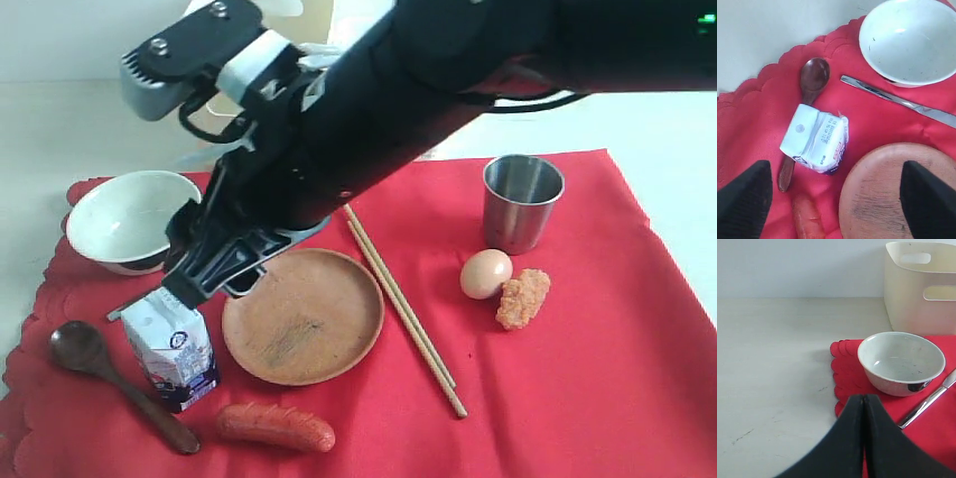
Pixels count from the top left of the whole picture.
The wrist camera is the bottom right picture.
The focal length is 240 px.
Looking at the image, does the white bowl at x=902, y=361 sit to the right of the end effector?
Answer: Yes
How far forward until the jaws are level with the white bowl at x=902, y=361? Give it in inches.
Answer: 10.6 in
